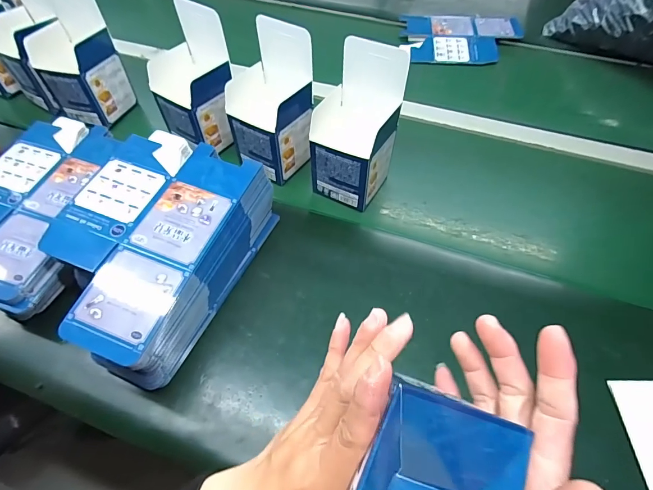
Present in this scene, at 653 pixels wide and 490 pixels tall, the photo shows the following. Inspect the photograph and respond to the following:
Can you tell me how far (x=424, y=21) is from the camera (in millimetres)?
741

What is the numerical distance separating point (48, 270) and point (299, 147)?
330 millimetres

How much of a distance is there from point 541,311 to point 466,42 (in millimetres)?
537

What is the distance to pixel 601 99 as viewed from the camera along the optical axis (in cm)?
73.7

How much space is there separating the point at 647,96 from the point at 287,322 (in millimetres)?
788

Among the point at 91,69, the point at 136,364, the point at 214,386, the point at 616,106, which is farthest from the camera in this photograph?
the point at 616,106

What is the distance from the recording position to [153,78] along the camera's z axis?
50.2 centimetres

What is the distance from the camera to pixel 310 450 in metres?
0.196

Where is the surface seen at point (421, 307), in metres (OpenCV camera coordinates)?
(0.111, 0.072, 0.432)

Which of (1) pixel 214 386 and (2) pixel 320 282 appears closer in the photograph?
(1) pixel 214 386

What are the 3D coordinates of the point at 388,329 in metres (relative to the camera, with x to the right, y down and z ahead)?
(0.033, 0.044, 0.194)

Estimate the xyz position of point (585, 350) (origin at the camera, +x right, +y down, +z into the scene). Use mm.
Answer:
(278, 113, 397)

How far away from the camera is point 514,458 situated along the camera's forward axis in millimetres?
187

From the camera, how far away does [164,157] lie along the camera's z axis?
0.415m

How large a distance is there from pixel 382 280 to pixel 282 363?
0.151m

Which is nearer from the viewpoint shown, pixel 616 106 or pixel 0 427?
pixel 0 427

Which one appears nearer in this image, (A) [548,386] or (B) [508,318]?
(A) [548,386]

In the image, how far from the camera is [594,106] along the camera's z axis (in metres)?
0.748

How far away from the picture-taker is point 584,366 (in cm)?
38.9

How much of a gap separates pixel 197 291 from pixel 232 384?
0.341 feet

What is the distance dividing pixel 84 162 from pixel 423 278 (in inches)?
17.30

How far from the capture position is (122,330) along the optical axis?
31.9 cm

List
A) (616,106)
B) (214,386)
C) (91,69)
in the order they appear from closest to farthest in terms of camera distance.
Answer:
(214,386) < (91,69) < (616,106)
